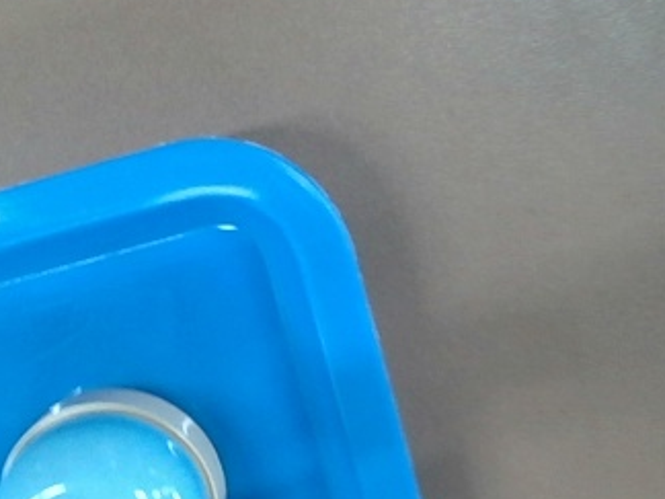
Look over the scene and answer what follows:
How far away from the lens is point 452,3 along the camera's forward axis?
22.1 cm

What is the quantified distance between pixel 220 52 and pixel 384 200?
0.203 feet

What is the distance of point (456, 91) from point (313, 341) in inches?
3.19

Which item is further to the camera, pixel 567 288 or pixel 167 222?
pixel 567 288

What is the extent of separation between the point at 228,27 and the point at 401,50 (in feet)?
0.16

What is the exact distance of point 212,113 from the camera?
22.4 centimetres

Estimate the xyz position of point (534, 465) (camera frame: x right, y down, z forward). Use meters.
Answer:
(0.061, 0.065, 0.238)

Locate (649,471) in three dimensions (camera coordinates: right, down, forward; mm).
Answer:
(96, 67, 239)

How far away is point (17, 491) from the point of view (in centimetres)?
20.3

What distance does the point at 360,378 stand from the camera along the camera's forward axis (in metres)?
0.20

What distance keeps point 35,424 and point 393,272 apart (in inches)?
4.34

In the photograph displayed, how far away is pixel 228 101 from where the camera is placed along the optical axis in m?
0.22

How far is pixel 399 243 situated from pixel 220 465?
0.08 metres

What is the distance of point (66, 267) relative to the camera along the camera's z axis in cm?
22.5

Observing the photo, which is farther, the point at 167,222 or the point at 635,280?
the point at 635,280

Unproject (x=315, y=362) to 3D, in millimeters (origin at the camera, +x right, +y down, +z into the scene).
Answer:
(-5, 30, 207)

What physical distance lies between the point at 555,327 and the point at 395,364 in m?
0.05

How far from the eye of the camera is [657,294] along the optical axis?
232 mm

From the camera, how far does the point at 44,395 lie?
231mm

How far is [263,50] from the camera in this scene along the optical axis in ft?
0.73
